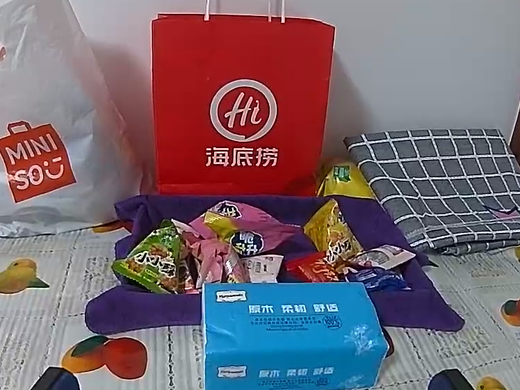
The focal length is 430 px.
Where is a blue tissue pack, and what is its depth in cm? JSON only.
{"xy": [270, 338], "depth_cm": 33.9}
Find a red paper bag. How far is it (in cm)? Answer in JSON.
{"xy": [239, 87], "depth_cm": 50.4}
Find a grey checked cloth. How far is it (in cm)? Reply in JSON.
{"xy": [455, 190], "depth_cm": 63.6}
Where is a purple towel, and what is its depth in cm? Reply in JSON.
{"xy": [127, 306], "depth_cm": 39.8}
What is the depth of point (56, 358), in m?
0.37
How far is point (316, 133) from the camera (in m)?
0.56
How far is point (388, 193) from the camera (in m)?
0.59
